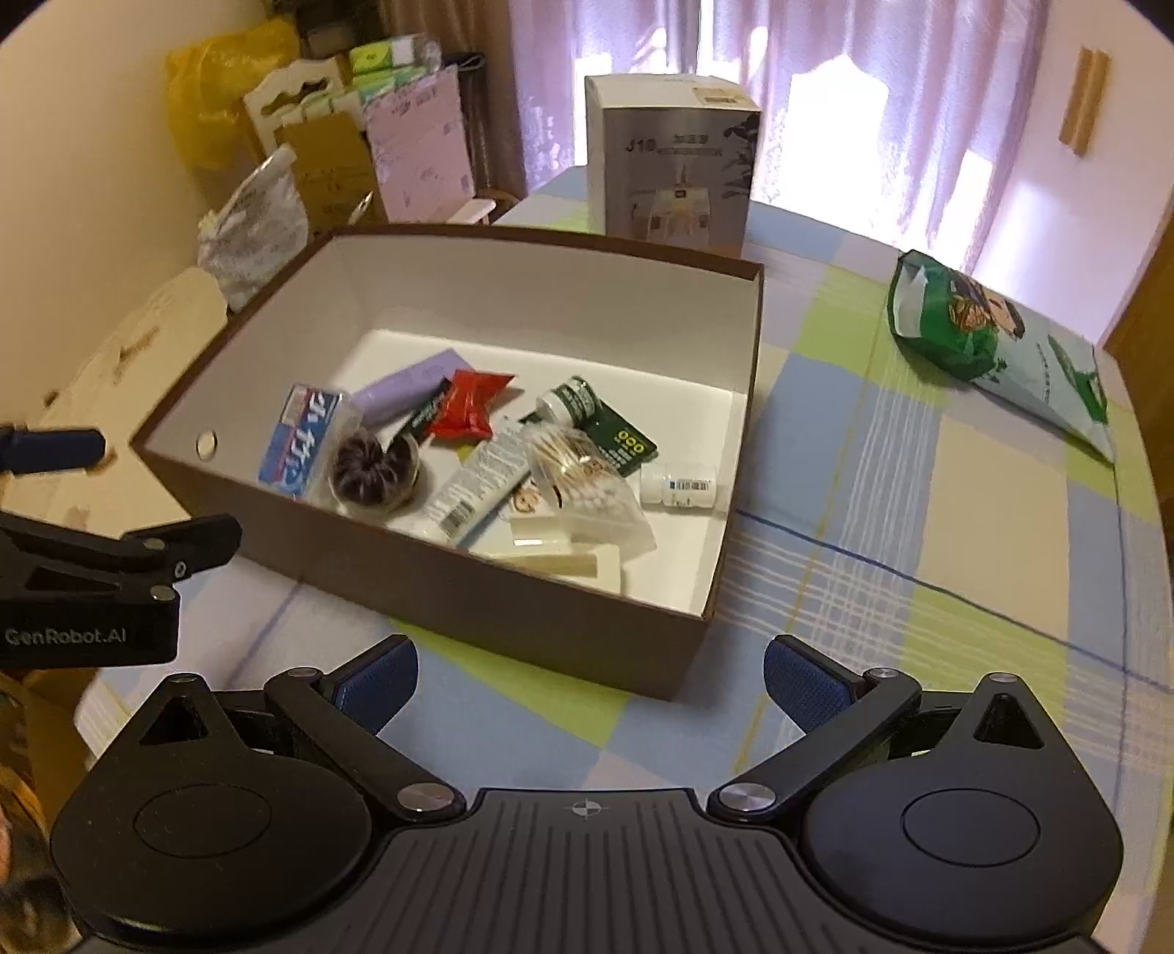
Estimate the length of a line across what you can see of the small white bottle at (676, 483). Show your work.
Real span ≈ 4.8 cm
Edge pixels: (640, 481), (717, 486)
Span in the image = √((717 − 640)² + (486 − 481)²) = 77 px
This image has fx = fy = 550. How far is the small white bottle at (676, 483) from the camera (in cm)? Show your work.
Depth = focal length × real span / span in the image = 550 × 4.8 / 77 = 34.3 cm
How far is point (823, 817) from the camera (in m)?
0.05
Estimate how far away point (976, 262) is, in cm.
107.2
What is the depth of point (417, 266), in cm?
38.8
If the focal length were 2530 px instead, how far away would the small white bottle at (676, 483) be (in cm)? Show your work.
Depth = focal length × real span / span in the image = 2530 × 4.8 / 77 = 157.7 cm
